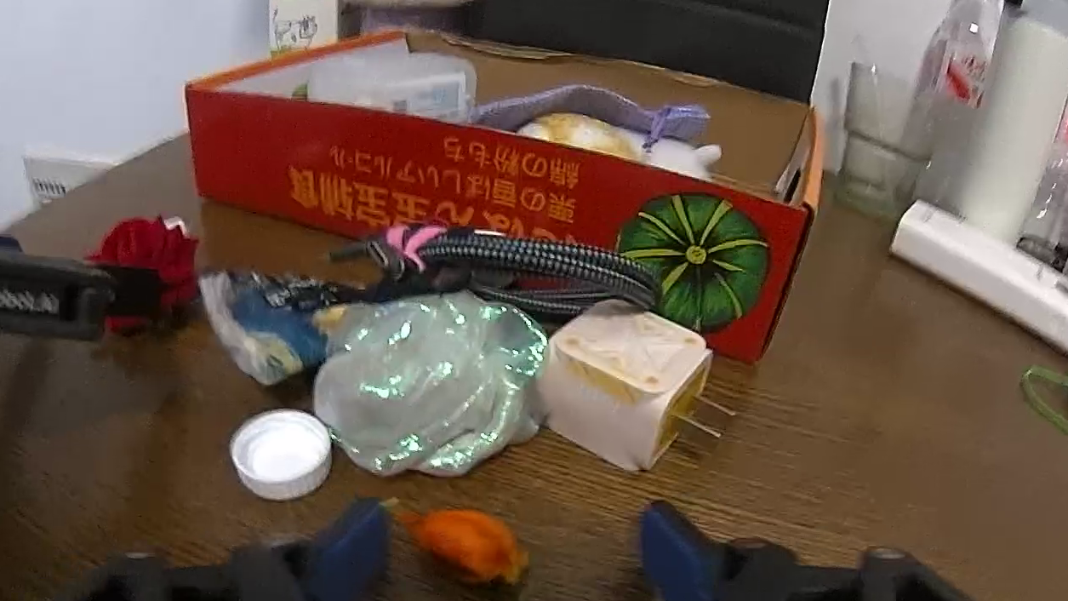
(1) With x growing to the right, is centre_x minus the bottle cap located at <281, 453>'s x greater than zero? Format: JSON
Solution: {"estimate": "yes"}
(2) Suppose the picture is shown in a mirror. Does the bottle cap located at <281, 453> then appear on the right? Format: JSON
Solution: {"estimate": "yes"}
